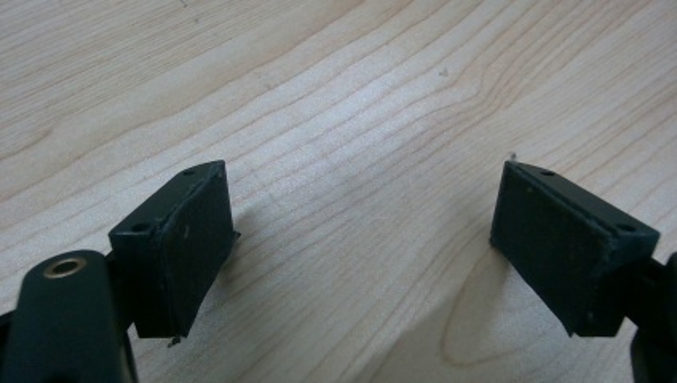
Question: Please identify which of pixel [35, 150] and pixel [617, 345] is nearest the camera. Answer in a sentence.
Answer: Pretty sure it's pixel [617, 345].

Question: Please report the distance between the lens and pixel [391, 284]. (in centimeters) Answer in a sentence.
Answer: I'd say 11.1 cm.

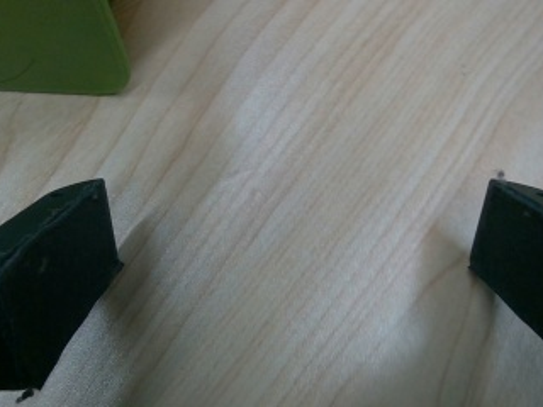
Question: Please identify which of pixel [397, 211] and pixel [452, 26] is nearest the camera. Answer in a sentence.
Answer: Pretty sure it's pixel [397, 211].

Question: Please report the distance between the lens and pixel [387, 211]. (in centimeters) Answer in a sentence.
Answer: I'd say 10.8 cm.

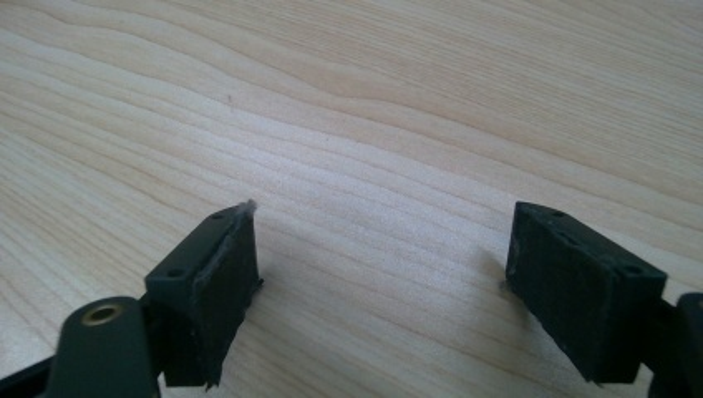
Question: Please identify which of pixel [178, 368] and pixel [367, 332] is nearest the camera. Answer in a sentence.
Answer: Pretty sure it's pixel [178, 368].

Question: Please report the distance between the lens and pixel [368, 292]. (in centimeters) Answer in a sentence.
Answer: I'd say 11.8 cm.

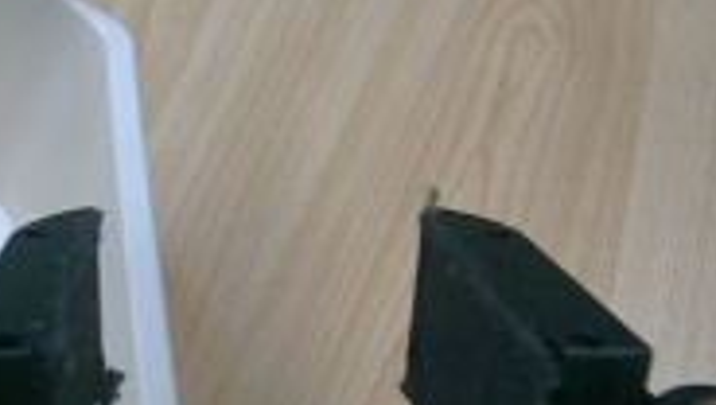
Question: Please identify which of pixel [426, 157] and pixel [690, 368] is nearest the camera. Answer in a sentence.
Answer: Pretty sure it's pixel [690, 368].

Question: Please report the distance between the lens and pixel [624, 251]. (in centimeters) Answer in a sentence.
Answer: I'd say 22.8 cm.

